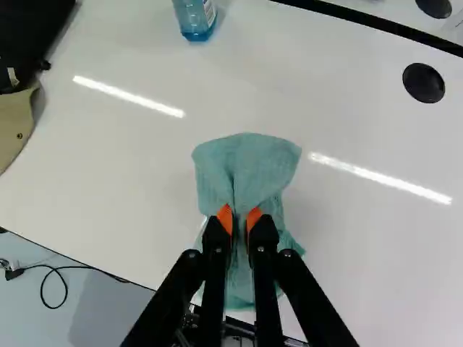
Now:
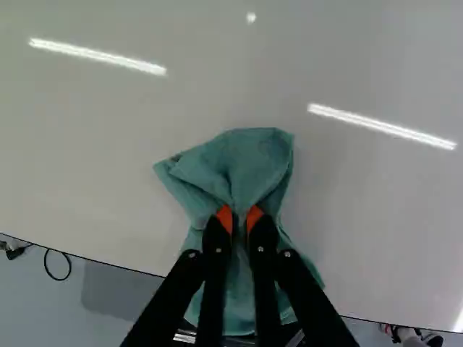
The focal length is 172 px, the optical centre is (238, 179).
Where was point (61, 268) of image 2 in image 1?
[56, 295]
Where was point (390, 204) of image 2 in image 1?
[379, 260]
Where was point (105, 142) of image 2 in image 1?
[175, 196]
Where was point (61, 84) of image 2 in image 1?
[149, 154]
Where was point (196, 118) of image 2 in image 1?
hidden
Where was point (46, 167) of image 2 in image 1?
[127, 210]
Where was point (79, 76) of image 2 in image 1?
[163, 150]
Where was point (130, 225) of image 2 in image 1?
hidden
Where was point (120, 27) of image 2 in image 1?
[196, 123]
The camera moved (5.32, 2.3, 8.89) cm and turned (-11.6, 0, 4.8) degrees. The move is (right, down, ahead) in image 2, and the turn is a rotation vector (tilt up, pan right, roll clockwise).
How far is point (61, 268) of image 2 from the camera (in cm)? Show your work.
Same point in image 1: (56, 295)
Lens distortion: too large to triangulate
Estimated depth ≈ 102.2 cm
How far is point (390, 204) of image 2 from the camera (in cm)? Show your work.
Same point in image 1: (379, 260)
Lens distortion: small
Corrected for the turn = (379, 260) rotated by (11.6, 0, -4.8) degrees = (375, 210)
Parallax in x = 375 − 390 = -15 px
Pixels from centre = 375 − 238 = 137 px
Depth = (focal length × move right − pixels from centre × move ahead) ÷ parallax = (172 × 5.32 − 137 × 8.89) ÷ (-15) = (915.04 − 1217.93) ÷ (-15) = -302.89 ÷ (-15) = 20.2 cm
